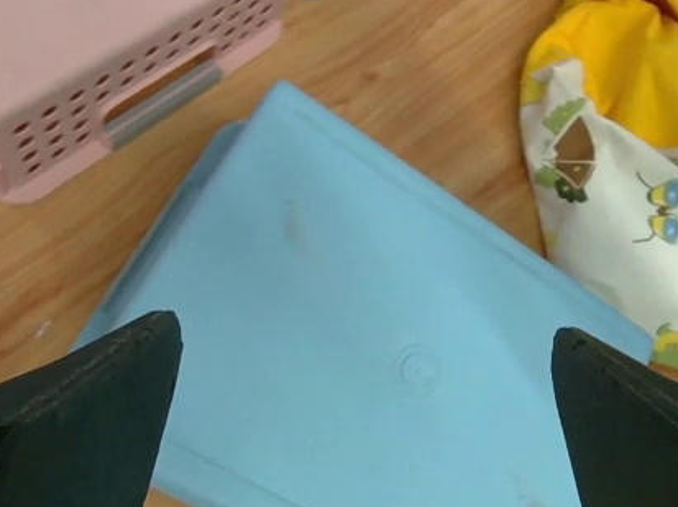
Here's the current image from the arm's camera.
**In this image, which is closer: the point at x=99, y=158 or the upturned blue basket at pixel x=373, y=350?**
the upturned blue basket at pixel x=373, y=350

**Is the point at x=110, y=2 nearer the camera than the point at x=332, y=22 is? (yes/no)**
yes

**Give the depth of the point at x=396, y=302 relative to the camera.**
around 0.318 metres

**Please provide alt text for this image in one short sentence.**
Two dark gripper jaws are seen above a light blue, flat-faced object on a wooden surface, with a perforated pink container and a yellow and white patterned fabric nearby.

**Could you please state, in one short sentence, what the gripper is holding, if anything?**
The gripper does not appear to be holding anything, as its two dark jaws are apart with no object gripped between them.

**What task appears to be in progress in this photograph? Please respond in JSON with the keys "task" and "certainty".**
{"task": "Possibly approaching or handling one of the items on the wooden surface, although the exact task cannot be determined from this single view", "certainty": "low"}

